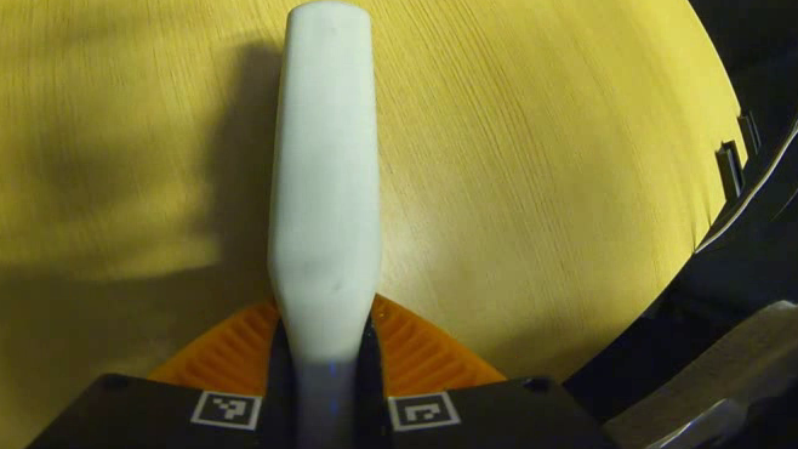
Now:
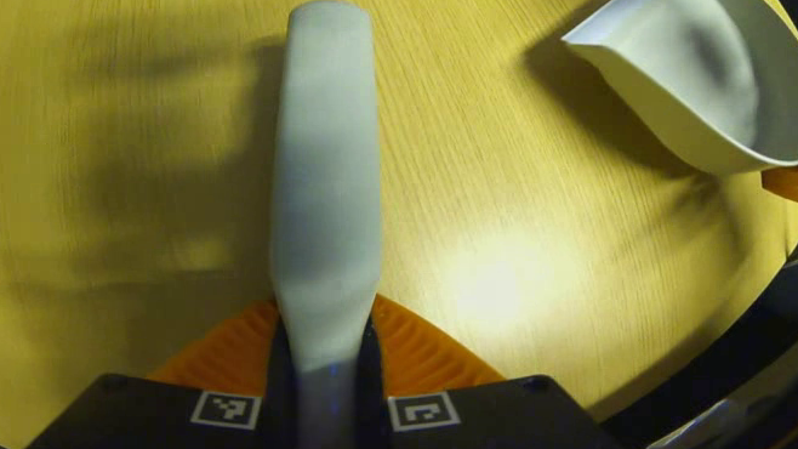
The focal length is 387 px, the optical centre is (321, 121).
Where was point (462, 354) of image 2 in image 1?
on the gripper
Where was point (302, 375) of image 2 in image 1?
on the gripper
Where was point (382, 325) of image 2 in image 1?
on the gripper
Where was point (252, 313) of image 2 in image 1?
on the gripper
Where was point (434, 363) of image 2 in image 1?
on the gripper
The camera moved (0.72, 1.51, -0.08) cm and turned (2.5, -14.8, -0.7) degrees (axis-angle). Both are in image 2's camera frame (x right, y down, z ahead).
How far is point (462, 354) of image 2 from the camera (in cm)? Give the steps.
Match in image 1: it moves with the camera, so can't triangulate
Depth by eye ~ 8.2 cm
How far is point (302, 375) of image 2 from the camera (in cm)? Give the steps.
Match in image 1: it moves with the camera, so can't triangulate
Depth by eye ~ 8.5 cm
